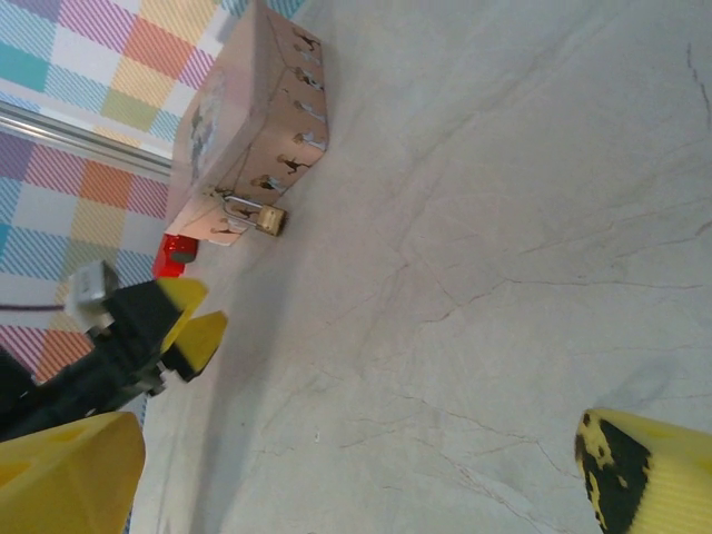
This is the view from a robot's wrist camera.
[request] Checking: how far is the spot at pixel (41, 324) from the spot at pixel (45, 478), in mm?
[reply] 836 mm
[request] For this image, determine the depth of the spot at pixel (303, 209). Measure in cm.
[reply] 45.4 cm
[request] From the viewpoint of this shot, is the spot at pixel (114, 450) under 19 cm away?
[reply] yes
